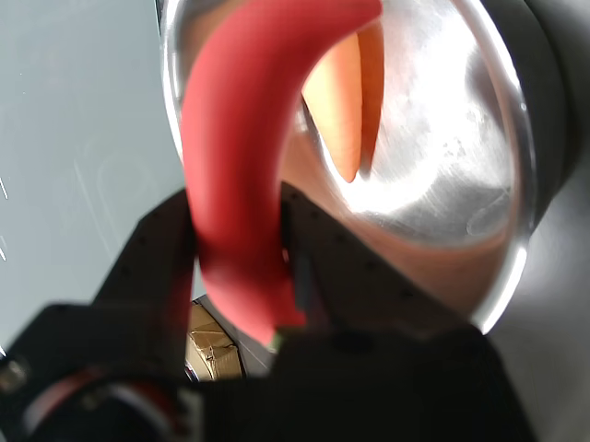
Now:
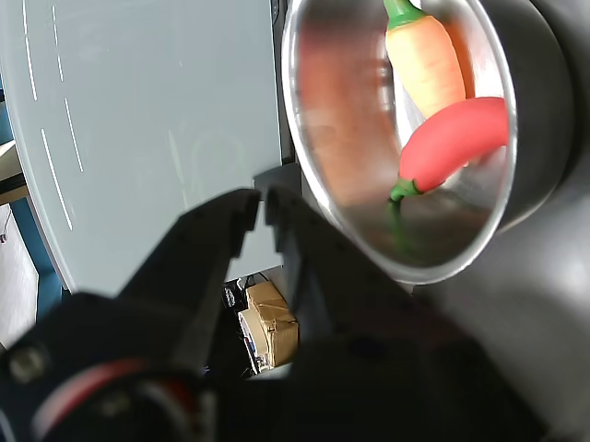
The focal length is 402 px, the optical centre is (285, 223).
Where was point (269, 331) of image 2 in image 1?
[208, 359]
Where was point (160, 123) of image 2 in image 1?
[50, 167]
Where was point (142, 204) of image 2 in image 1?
[48, 258]
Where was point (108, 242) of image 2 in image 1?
[22, 303]
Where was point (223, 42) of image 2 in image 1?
[107, 62]
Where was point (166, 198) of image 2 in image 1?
[71, 247]
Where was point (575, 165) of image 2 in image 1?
[561, 186]
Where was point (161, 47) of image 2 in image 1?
[40, 80]
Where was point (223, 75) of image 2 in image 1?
[110, 99]
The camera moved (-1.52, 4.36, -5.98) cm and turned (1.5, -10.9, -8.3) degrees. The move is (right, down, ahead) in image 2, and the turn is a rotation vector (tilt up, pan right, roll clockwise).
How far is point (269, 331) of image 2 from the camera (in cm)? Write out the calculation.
Same point in image 1: (208, 359)
Lens distortion: too large to triangulate
Estimated depth ≈ 77.1 cm
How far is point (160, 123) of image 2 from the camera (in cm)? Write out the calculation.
Same point in image 1: (50, 167)
Lens distortion: too large to triangulate
Estimated depth ≈ 48.2 cm
